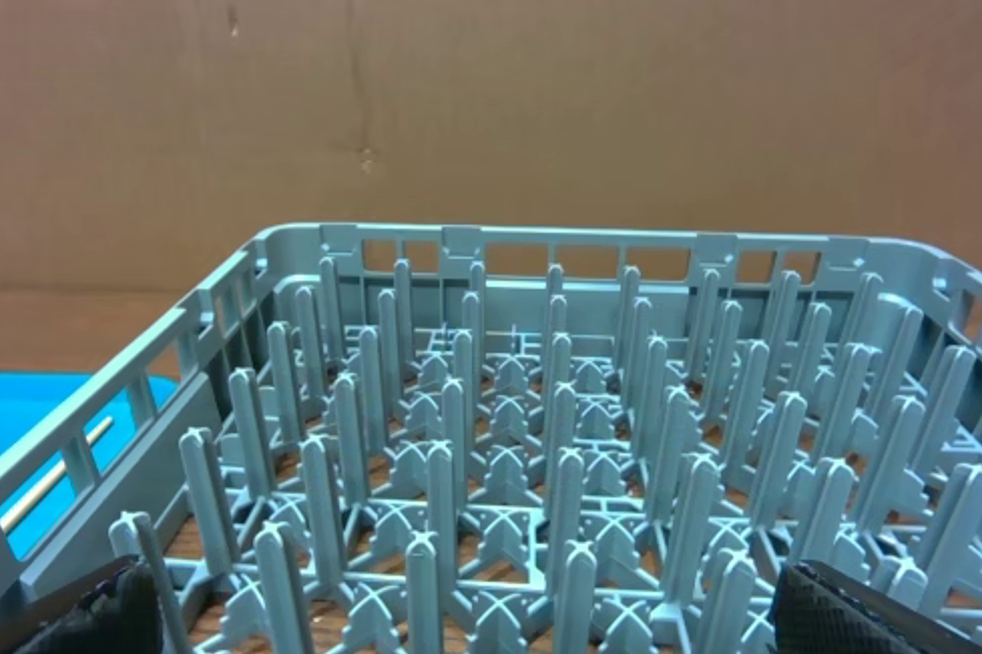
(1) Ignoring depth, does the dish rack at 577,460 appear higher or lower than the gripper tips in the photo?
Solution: higher
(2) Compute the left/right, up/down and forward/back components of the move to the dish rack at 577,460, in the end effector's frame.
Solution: right: 4.5 cm, down: 7.9 cm and forward: 15.7 cm
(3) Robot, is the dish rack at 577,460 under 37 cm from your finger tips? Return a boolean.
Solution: true
